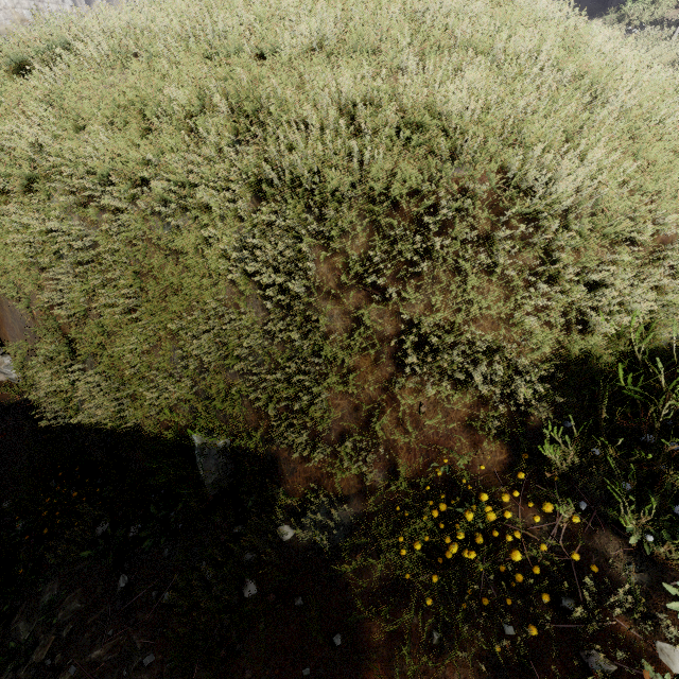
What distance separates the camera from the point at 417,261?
2.44 m

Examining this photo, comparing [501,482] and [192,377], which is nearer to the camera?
[501,482]

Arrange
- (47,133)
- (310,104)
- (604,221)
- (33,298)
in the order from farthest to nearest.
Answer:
(33,298) → (47,133) → (310,104) → (604,221)

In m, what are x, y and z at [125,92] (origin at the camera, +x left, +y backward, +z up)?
(1.84, -2.93, 2.13)

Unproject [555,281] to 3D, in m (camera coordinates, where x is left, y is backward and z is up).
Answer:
(-1.43, -2.25, 0.38)

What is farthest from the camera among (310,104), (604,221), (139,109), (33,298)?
(33,298)

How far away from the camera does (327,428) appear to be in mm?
2494

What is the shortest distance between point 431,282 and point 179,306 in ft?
6.92

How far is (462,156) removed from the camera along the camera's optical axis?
7.29ft

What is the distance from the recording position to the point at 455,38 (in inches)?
103

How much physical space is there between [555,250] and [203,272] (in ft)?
8.43

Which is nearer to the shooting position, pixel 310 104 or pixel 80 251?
pixel 310 104

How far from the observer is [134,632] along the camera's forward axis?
2357 millimetres

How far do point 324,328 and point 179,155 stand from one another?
5.72 ft

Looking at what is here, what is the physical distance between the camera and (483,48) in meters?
2.56

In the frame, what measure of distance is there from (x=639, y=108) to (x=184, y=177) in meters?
3.38

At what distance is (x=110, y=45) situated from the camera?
289 centimetres

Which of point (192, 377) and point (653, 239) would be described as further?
point (192, 377)

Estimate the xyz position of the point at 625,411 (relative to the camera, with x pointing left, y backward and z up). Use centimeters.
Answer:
(-176, -209, -44)

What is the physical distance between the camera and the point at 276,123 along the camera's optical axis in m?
2.47

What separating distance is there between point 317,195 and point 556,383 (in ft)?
6.78

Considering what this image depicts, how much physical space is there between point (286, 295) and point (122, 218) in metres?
1.67

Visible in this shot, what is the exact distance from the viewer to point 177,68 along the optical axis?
2.90 m
